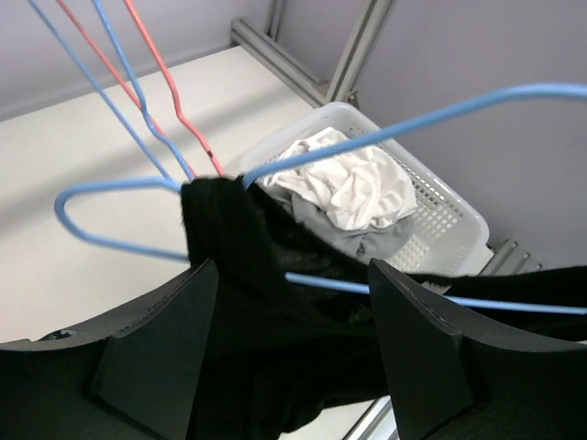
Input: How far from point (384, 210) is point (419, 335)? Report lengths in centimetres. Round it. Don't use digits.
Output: fifty-one centimetres
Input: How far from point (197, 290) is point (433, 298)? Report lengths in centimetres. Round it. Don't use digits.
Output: seven centimetres
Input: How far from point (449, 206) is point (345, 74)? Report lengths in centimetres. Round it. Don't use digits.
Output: thirty-one centimetres
